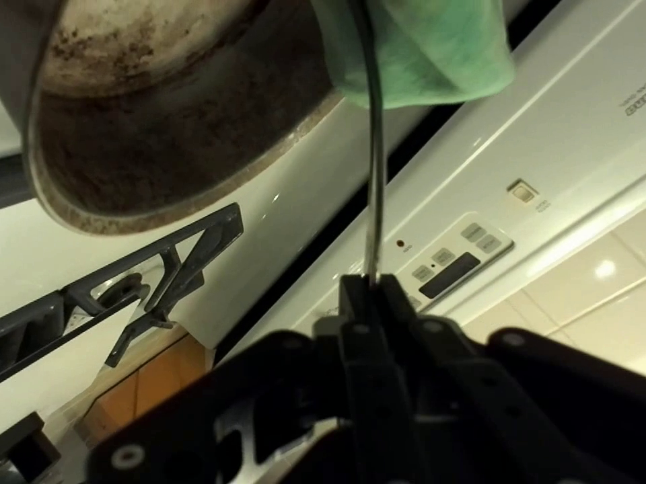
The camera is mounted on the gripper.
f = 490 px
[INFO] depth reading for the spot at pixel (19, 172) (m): 0.228
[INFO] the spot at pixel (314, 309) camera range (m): 0.593
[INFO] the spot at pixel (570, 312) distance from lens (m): 0.572
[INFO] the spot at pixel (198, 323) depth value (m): 0.755
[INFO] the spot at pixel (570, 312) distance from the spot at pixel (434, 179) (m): 0.255
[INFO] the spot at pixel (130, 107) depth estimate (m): 0.185
